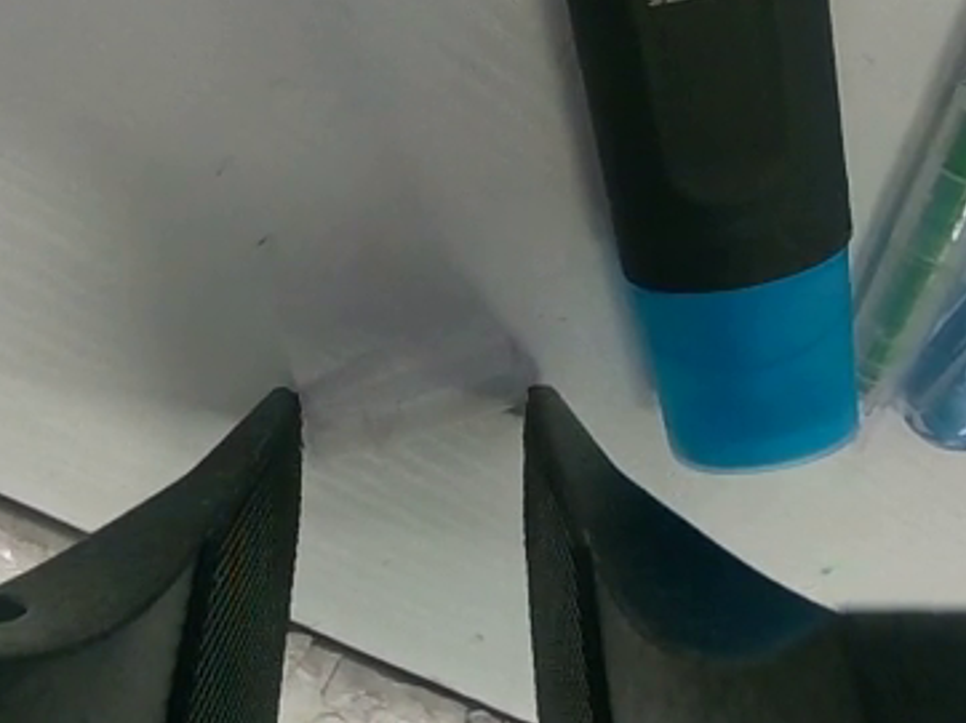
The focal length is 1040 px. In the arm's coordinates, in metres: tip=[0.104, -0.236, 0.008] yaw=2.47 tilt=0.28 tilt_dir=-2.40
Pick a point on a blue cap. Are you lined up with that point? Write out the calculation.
Blue cap: pixel (753, 361)
Where the gripper would land: (402, 435)
Gap right in the picture ≈ 0.044 m
Gap up in the picture ≈ 0.023 m
Picture right, in the arm's axes = (cos(yaw), sin(yaw)) = (cos(2.47), sin(2.47)) = (-0.783, 0.622)
Picture up, in the arm's axes = (-sin(yaw), cos(yaw)) = (-0.622, -0.783)
Move = gap right × picture right + gap up × picture up = 0.044 × (-0.783, 0.622) + 0.023 × (-0.622, -0.783) = (-0.049, 0.009) m
New position = tip + move = (0.104, -0.236) + (-0.049, 0.009) = (0.055, -0.227) m
Length of the move = √((-0.049)² + 0.009²) = 0.050 m
Lined up (within 0.02 m)? 0.050 ≥ 0.02, so no
